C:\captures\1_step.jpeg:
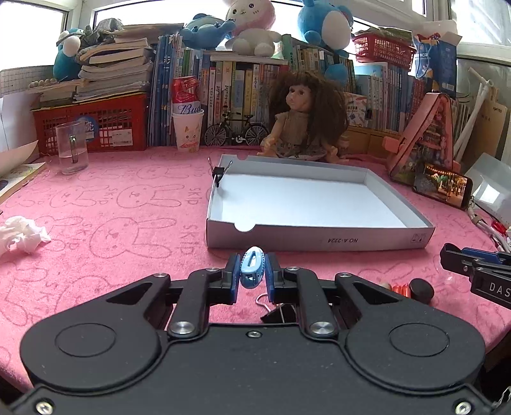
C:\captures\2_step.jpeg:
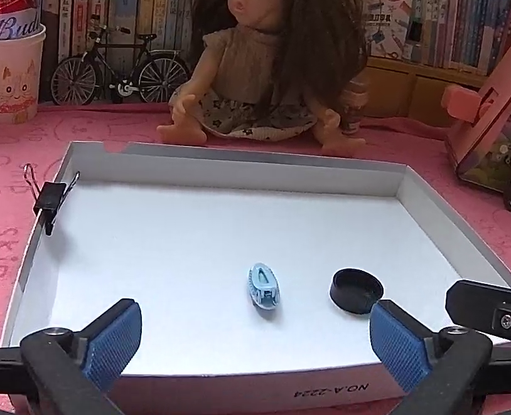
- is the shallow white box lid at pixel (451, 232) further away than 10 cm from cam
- yep
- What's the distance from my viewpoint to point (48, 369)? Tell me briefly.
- Point (48, 369) sits about 8.0 cm away.
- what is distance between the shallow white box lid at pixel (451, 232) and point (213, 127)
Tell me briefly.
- It comes to 26.4 cm.
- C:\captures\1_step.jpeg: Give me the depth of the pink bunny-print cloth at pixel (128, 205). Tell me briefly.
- It's 30.8 cm away.
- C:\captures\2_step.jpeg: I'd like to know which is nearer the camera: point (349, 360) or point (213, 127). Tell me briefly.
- Point (349, 360), by the look of it.
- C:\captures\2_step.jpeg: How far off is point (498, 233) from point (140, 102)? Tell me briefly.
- Around 41.8 cm, point to point.
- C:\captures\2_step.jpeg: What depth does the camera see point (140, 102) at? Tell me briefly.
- It's 53.4 cm away.
